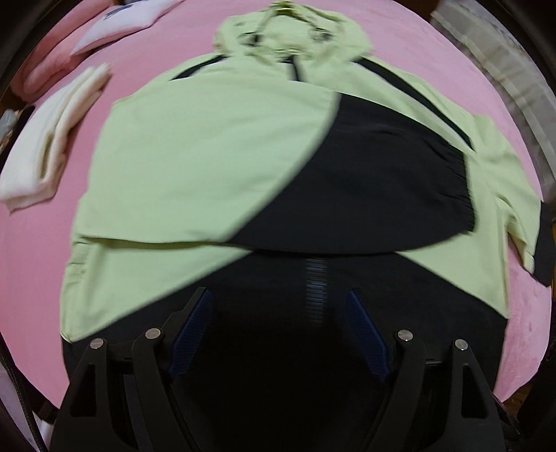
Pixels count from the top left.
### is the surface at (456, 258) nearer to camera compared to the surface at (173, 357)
no

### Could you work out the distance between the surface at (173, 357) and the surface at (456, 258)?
Close to 223 mm.

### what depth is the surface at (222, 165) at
The surface at (222, 165) sits about 162 mm away.

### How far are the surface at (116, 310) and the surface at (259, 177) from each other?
About 164 mm apart.

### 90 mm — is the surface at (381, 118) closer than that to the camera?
no

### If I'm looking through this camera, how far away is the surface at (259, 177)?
Its depth is about 162 mm.

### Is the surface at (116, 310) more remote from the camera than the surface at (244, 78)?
no

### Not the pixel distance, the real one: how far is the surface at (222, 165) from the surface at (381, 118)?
Close to 171 mm.

